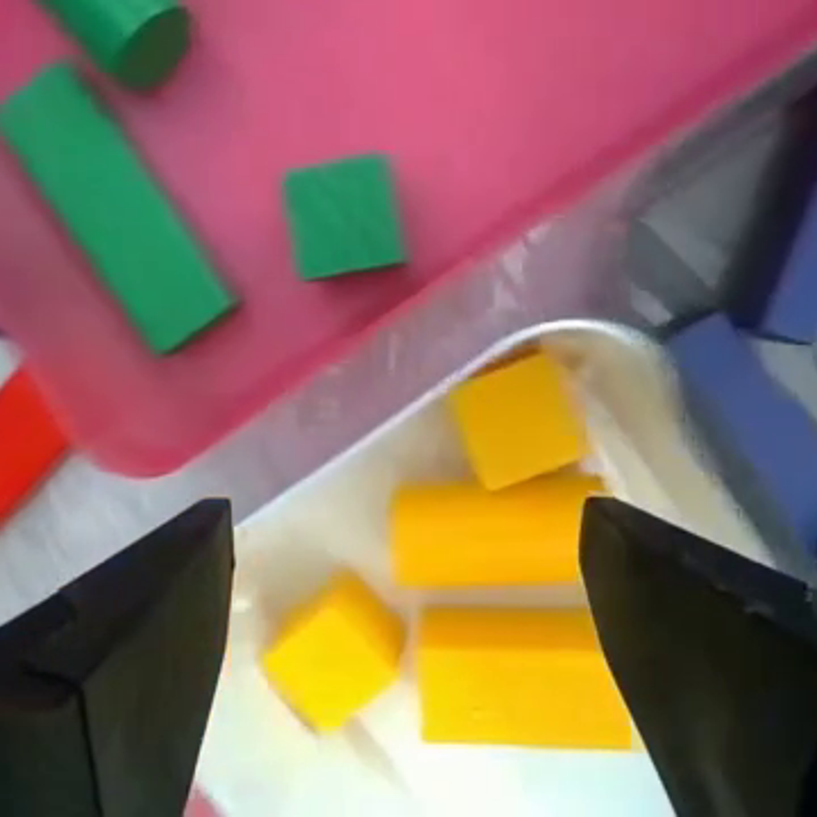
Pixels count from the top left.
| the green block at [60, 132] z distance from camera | 9 inches. |
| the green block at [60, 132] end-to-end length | 4 inches. |
